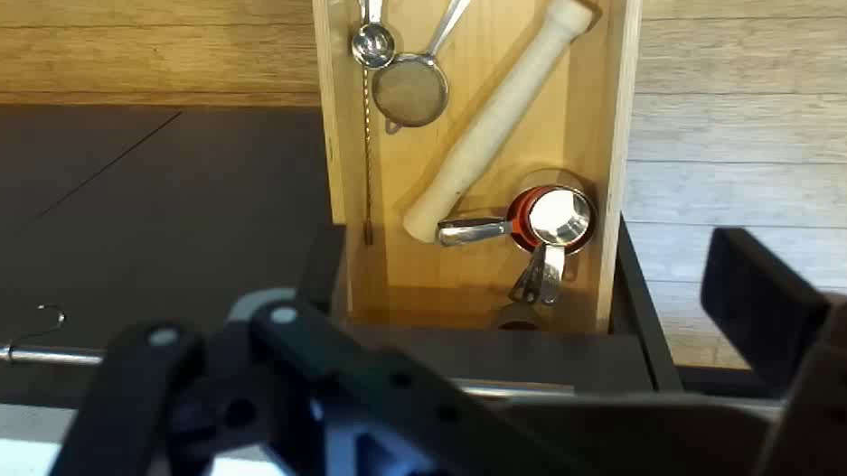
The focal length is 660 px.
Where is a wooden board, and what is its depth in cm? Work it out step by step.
Location: (832, 54)
Opposite edges: (805, 19), (805, 93)
Size in the image = 93 − 19 = 74 px
True size ≈ 12.8 cm
Depth = focal length × true size / size in the image = 660 × 12.8 / 74 = 114.2 cm
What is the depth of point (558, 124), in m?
0.659
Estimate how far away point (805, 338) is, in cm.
12.4
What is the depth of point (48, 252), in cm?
83.8
